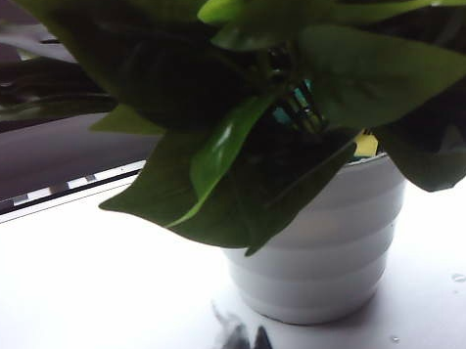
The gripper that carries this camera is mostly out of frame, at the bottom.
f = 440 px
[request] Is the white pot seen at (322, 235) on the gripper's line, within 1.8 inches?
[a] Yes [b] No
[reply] [b]
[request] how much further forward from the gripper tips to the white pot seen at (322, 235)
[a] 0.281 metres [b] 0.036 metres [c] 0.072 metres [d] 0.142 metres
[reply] [d]
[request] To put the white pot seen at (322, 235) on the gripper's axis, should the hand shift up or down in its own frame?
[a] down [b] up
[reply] [a]
